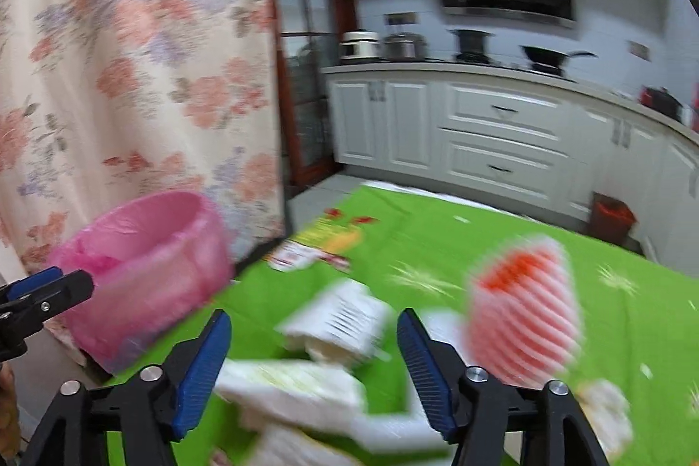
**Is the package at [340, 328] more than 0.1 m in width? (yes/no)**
no

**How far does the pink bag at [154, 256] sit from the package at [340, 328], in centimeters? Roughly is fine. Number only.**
18

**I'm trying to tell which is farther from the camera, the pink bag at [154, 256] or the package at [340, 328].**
pink bag

